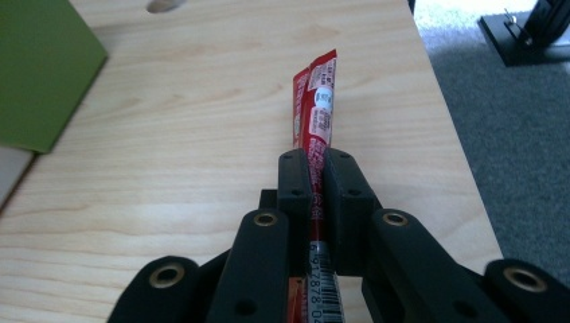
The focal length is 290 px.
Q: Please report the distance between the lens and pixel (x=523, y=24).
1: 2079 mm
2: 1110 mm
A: 2: 1110 mm
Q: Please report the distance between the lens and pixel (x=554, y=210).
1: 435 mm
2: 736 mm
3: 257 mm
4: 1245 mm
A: 2: 736 mm
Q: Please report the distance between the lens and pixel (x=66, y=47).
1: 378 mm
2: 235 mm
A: 2: 235 mm
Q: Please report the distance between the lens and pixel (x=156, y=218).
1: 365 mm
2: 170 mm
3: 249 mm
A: 2: 170 mm
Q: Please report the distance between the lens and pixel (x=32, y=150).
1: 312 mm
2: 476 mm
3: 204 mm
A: 3: 204 mm
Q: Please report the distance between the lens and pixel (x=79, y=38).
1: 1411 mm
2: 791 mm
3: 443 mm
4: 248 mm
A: 4: 248 mm
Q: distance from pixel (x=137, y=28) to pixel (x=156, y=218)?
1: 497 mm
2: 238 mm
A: 2: 238 mm
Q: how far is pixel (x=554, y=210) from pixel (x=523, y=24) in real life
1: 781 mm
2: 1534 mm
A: 1: 781 mm
